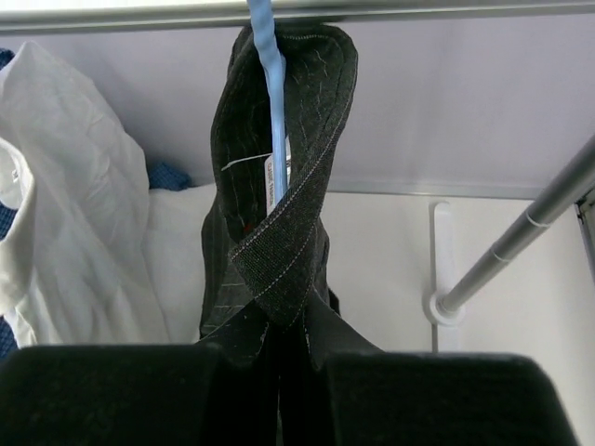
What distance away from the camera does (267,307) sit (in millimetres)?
93

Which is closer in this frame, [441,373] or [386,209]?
[441,373]

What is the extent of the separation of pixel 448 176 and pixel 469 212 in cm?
7.7

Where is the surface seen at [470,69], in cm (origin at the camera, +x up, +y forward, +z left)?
(20.0, 46.0, -22.1)

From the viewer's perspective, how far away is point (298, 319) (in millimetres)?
94

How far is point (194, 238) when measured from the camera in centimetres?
64.7

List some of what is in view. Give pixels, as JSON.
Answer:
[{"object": "thin light-blue wire hanger", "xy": [271, 65]}]

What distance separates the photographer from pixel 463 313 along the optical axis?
548 mm

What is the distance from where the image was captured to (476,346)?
21.62 inches

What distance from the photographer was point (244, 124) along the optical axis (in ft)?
0.527

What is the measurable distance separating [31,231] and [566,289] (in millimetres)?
702

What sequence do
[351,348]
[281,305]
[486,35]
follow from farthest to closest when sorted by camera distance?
[486,35] > [281,305] > [351,348]

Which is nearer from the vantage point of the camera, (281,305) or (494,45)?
(281,305)

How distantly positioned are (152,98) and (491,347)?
645 mm

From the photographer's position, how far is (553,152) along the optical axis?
581mm

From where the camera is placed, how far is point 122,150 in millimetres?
479

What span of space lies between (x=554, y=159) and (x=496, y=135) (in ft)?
0.413

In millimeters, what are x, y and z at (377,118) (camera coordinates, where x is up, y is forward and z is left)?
(165, 556, -123)
